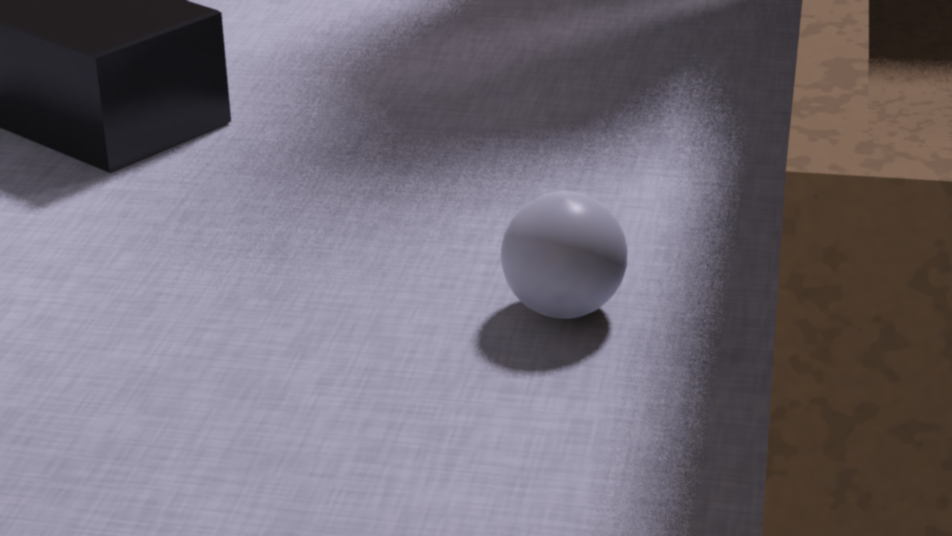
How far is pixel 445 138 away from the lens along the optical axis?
448 mm

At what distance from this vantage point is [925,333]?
149 millimetres

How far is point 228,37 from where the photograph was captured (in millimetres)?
514

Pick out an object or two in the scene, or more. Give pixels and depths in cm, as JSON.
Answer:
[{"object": "ball", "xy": [564, 254], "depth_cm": 35.2}]

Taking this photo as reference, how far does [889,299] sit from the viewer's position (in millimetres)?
148

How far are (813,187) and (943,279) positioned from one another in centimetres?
1.3

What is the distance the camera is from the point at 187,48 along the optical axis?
1.443 ft

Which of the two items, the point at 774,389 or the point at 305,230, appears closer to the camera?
the point at 774,389

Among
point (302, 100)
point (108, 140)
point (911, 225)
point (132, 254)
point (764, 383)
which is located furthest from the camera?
point (302, 100)

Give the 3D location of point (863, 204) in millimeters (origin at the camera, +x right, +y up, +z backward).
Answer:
(31, 5, -144)

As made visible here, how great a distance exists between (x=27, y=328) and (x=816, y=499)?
0.242 m

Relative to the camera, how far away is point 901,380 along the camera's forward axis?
0.151 metres

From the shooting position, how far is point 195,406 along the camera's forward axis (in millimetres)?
341

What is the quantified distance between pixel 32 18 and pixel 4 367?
0.389 ft

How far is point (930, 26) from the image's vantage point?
1.647 feet

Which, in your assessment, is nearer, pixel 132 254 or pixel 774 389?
pixel 774 389

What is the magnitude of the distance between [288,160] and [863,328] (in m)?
0.301

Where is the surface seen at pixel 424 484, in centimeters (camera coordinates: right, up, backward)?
(-0.9, -3.8, -31.7)
